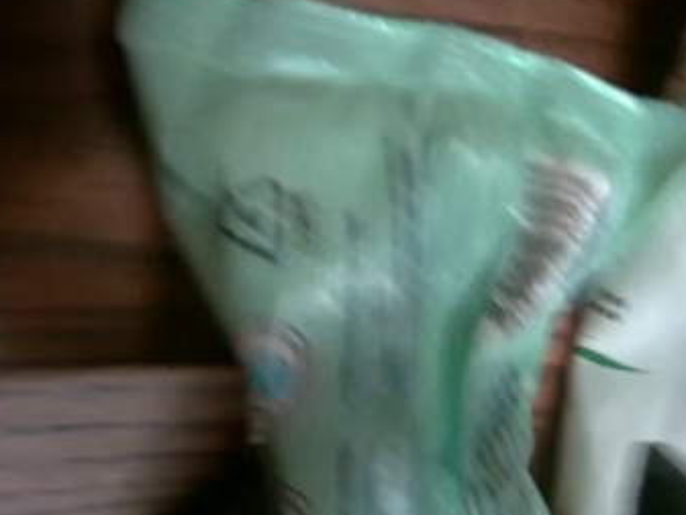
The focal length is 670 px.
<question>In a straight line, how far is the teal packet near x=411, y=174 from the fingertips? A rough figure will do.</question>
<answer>Approx. 0.04m.</answer>
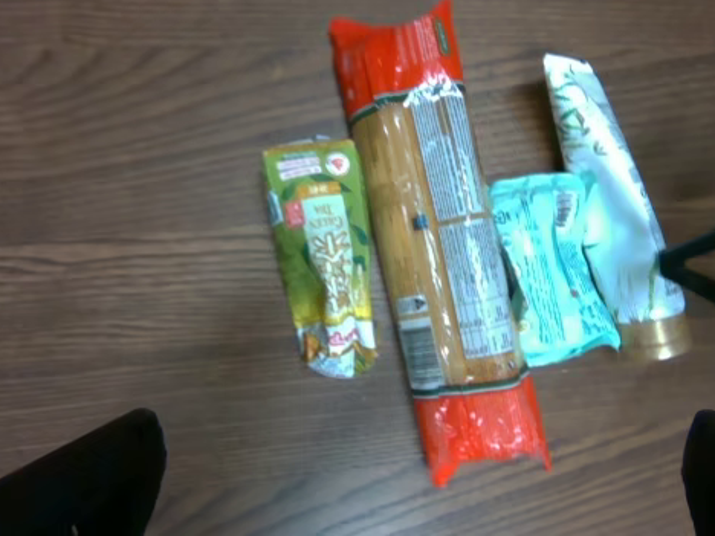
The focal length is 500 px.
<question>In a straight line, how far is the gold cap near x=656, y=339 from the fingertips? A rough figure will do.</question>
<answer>Approx. 0.28m.</answer>
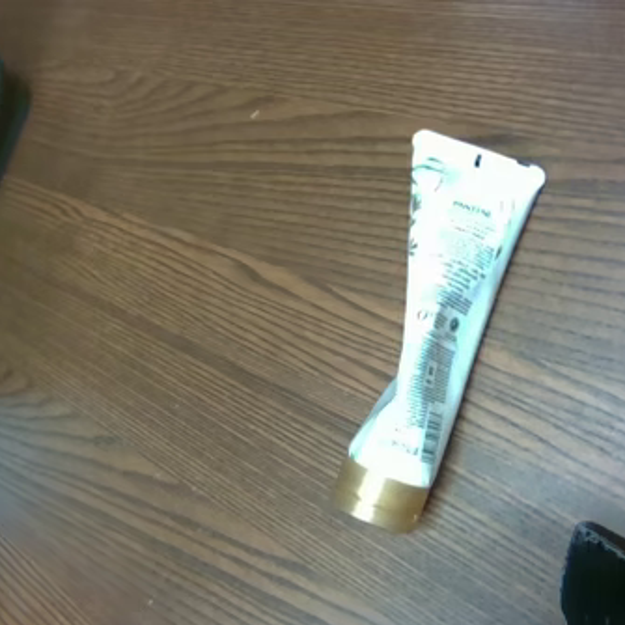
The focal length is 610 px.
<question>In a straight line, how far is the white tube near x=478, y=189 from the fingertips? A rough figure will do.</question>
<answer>Approx. 0.27m.</answer>
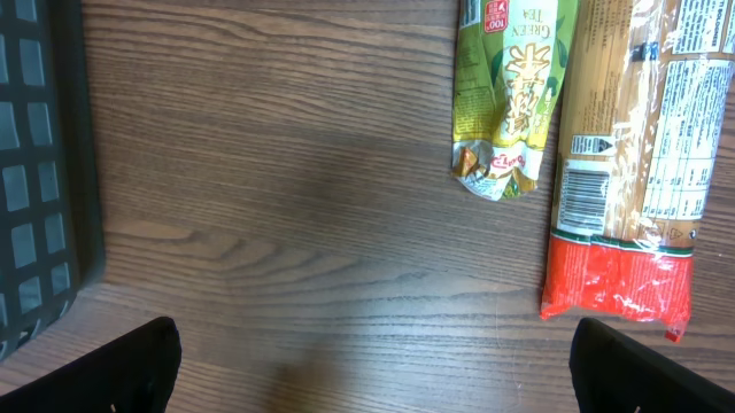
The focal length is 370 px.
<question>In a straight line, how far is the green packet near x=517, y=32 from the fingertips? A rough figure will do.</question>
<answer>Approx. 0.17m.</answer>
